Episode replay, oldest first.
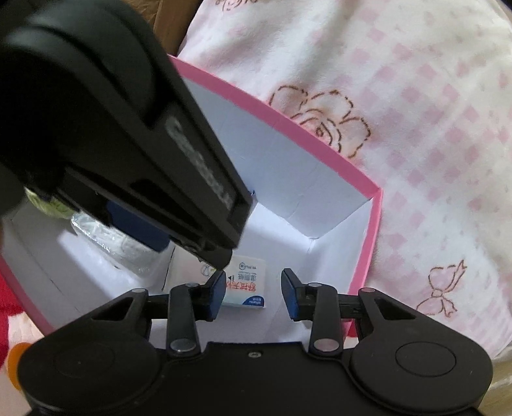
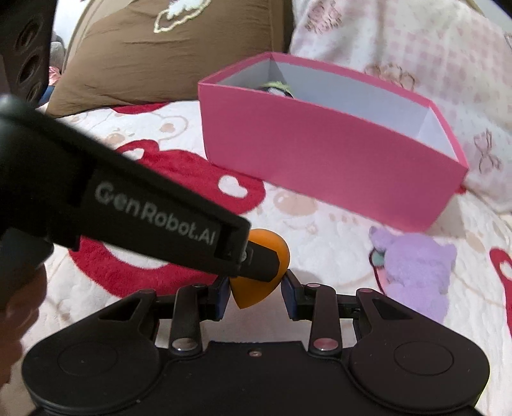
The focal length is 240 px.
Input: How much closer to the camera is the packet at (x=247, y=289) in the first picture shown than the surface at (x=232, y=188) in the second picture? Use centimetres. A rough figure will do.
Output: 8
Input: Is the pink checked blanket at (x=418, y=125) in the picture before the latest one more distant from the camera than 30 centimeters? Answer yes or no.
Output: no
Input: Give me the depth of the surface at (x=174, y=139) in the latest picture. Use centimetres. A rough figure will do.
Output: 33
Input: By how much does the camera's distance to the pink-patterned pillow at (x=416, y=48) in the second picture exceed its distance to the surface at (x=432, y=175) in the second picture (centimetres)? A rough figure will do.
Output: 7
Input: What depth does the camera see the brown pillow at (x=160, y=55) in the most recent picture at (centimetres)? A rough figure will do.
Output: 36
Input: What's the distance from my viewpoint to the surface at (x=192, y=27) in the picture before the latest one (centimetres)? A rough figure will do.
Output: 22
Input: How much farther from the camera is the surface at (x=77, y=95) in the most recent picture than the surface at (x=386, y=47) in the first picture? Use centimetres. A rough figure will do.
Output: 25
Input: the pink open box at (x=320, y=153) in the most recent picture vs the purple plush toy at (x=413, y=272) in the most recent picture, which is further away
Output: pink open box
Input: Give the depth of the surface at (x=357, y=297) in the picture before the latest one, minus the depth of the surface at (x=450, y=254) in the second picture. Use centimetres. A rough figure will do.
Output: -9
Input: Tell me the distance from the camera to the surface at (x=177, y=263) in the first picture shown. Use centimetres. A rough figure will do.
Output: 18
